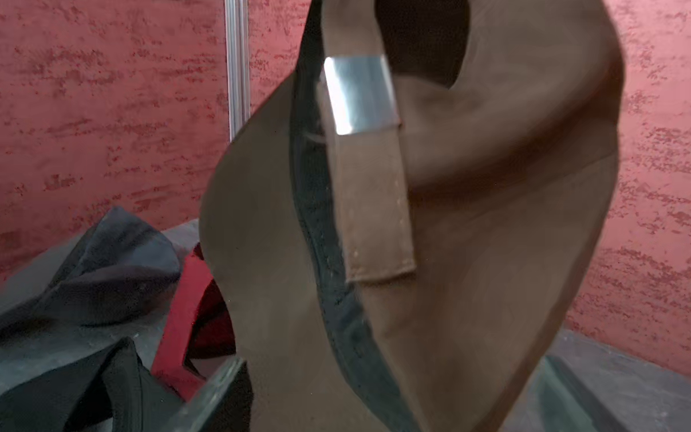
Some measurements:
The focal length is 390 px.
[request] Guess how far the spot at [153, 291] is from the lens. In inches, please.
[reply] 22.2
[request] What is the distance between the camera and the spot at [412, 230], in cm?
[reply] 11.1
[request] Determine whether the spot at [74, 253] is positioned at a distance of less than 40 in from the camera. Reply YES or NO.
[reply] YES.
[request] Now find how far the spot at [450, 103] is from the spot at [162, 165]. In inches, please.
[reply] 32.3
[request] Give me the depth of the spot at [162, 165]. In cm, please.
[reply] 83.2
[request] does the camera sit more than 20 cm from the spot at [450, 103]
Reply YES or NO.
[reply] NO.
